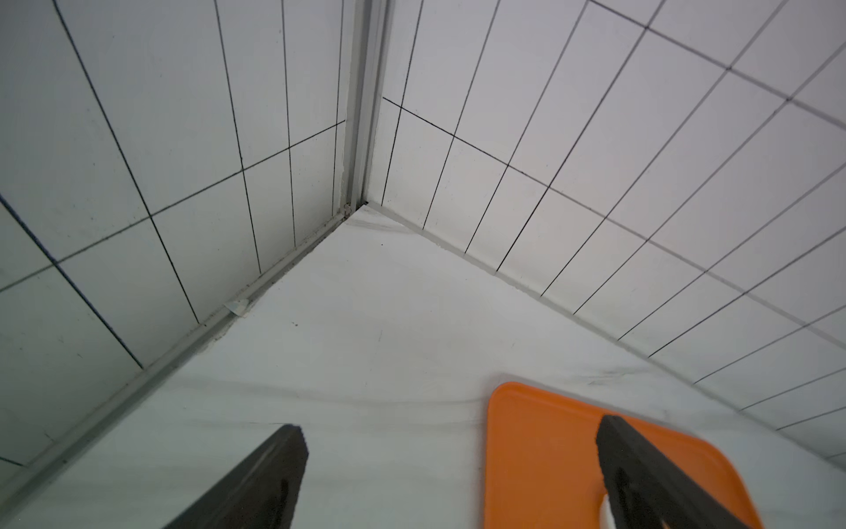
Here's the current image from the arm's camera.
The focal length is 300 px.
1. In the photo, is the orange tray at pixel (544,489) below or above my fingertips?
below
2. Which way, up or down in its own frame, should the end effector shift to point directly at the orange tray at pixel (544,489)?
down
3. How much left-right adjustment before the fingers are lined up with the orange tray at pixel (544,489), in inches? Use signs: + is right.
+4.2
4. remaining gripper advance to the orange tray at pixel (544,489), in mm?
94
